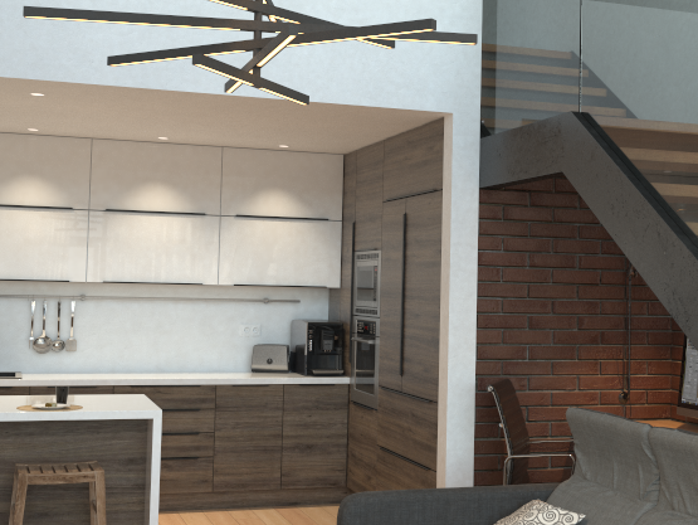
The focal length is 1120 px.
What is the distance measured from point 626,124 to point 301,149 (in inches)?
137

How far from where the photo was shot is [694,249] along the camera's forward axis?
13.2 feet

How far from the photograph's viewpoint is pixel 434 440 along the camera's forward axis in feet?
19.8

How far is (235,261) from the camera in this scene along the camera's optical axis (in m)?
7.68

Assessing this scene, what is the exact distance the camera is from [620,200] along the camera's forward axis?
14.8ft

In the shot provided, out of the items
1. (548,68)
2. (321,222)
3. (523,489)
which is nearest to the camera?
(523,489)

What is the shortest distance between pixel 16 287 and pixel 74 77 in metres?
2.61

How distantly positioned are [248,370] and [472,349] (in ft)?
8.27

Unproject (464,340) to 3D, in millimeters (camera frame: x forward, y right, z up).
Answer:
(5911, 615, -413)

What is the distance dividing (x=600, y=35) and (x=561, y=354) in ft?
6.45

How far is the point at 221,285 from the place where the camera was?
7.65m

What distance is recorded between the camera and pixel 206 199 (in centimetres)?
763

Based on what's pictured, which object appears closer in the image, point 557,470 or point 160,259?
point 557,470

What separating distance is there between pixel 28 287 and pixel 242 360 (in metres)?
1.53

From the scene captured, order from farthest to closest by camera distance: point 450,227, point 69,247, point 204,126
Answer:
point 69,247
point 204,126
point 450,227

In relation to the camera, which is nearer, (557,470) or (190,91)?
(190,91)

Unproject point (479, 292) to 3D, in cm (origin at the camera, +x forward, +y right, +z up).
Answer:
(594, 70, -16)

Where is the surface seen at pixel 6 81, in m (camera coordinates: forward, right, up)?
(5.39, -1.62, 0.86)

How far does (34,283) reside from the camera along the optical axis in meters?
7.62

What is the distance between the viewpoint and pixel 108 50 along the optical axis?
17.8 ft

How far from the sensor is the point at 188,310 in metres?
7.90

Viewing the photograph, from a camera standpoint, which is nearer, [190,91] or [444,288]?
[190,91]

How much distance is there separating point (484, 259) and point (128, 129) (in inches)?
96.0
